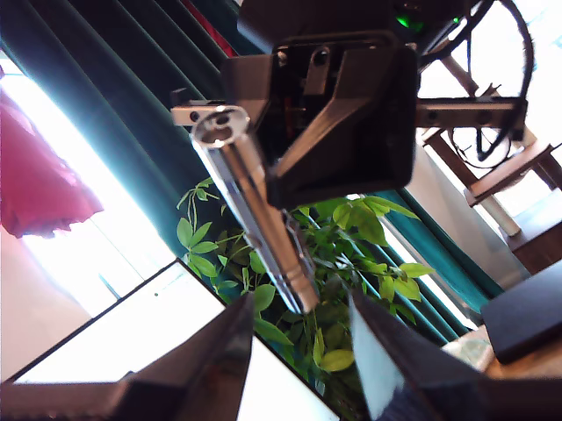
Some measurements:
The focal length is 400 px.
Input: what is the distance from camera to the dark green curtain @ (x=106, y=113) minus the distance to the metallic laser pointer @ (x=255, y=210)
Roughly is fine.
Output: About 77 centimetres.
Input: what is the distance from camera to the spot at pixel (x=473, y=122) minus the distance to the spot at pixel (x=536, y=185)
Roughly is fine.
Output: About -297 centimetres.
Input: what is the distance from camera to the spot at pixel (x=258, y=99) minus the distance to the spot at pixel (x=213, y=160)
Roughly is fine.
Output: About 6 centimetres.
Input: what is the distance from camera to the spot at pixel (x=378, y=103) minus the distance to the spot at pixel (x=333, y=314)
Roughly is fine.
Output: About -51 centimetres.
